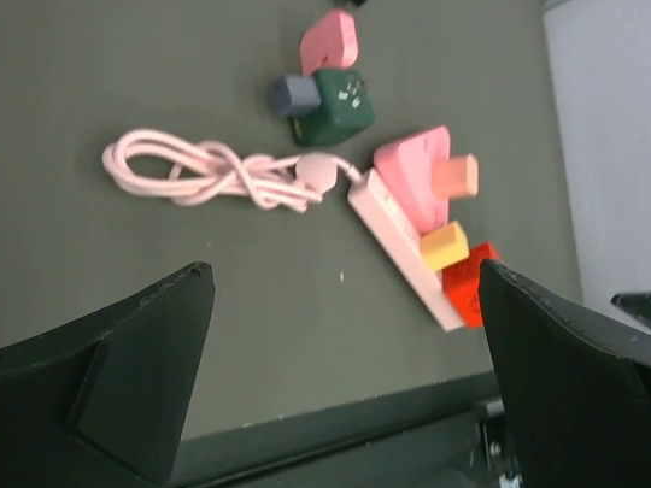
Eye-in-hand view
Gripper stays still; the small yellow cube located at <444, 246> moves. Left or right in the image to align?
Left.
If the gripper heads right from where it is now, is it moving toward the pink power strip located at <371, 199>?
Yes.
